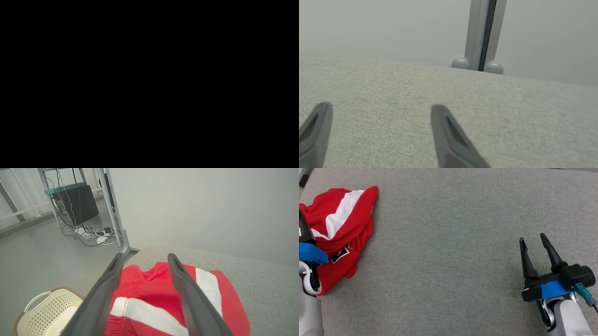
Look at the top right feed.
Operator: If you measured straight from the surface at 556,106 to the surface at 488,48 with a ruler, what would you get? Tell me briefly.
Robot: They're about 34.7 cm apart.
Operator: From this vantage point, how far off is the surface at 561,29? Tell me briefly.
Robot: Its depth is about 53.4 cm.
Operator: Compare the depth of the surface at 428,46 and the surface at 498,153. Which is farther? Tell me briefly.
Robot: The surface at 428,46 is the farther one.
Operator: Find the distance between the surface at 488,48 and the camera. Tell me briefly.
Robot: I'd say 58.2 cm.
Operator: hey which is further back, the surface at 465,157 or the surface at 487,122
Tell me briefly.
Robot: My answer is the surface at 487,122.
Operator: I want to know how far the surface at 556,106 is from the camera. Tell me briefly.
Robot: 24.9 cm or so.
